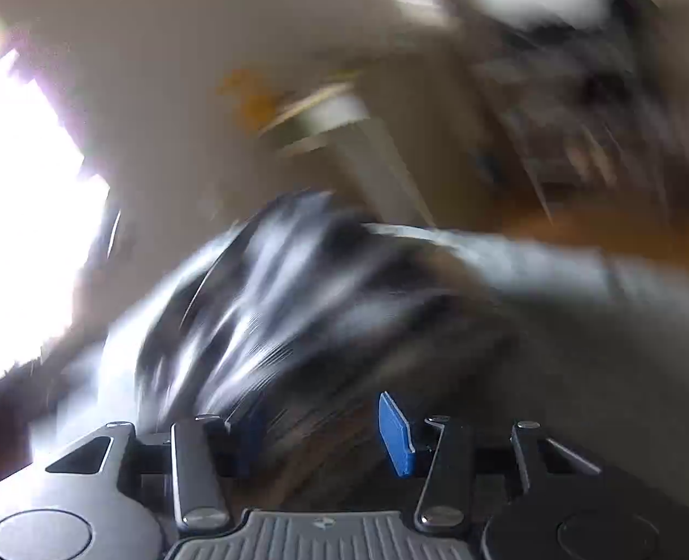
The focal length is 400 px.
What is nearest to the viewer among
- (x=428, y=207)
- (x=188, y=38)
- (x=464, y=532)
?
(x=464, y=532)

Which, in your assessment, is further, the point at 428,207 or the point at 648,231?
the point at 428,207

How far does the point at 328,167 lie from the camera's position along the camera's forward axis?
183.7cm

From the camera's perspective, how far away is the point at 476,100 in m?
1.178

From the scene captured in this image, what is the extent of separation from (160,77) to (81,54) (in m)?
0.418

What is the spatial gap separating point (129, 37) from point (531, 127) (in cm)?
167.0

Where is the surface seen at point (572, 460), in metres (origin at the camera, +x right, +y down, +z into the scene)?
(0.047, 0.035, 0.066)

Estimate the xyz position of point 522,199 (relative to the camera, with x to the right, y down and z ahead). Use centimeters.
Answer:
(62.7, -28.7, 131.0)

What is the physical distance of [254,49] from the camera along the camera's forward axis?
1604 millimetres

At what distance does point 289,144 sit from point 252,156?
0.199 metres

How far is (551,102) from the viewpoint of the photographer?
0.925 metres

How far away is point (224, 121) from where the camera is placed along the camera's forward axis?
1644mm

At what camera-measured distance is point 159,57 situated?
1.462 m

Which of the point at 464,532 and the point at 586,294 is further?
the point at 586,294

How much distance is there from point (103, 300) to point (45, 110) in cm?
94.3

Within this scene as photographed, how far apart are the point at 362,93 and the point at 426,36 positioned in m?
0.325

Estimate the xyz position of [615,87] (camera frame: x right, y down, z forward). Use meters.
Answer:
(0.616, -0.441, 0.686)

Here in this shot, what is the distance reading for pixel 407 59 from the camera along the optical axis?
1.128 m

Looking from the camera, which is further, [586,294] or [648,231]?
[648,231]

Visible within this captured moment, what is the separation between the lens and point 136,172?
155.4cm

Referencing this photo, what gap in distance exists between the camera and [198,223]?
1.703 metres

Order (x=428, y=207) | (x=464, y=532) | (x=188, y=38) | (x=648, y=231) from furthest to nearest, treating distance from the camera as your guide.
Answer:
(x=188, y=38)
(x=428, y=207)
(x=648, y=231)
(x=464, y=532)

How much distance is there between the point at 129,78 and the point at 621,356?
1906 mm
